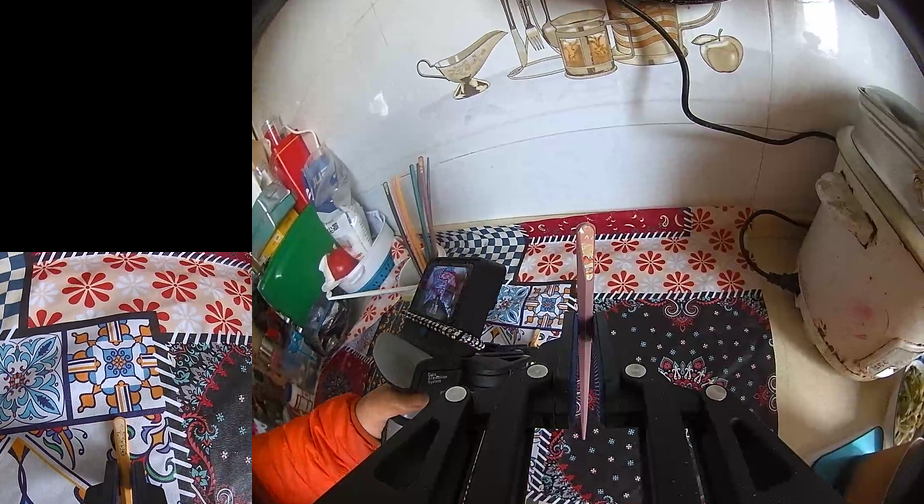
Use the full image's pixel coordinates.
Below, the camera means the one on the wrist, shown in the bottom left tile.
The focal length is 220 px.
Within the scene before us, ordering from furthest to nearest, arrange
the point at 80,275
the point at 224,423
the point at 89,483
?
the point at 80,275 > the point at 224,423 > the point at 89,483

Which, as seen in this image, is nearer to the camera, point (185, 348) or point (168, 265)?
point (185, 348)

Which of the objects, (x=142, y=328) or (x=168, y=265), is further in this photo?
(x=168, y=265)

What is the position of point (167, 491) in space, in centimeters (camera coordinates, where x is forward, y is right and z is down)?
(12.1, 2.7, 7.1)

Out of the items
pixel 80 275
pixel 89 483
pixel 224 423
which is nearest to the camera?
pixel 89 483

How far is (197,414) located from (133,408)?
44mm

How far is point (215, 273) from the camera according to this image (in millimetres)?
195

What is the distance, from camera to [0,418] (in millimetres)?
121

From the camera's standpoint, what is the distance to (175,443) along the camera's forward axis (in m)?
0.132

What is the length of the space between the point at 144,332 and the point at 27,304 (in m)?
0.094

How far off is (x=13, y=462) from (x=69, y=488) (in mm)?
40

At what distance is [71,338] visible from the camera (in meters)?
0.147

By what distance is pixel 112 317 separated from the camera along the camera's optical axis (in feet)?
0.513

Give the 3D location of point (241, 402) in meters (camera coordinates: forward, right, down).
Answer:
(0.149, 0.089, 0.016)

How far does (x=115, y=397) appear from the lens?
0.137m

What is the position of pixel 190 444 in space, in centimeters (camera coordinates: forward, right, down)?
(13.3, 4.3, 4.3)

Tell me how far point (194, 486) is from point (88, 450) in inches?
2.88

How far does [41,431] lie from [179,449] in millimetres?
88

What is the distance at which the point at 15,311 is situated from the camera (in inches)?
5.86

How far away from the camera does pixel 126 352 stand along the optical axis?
0.147 metres

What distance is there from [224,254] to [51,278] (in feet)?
0.571

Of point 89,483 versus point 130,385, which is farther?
point 130,385

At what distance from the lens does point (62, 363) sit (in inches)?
5.48
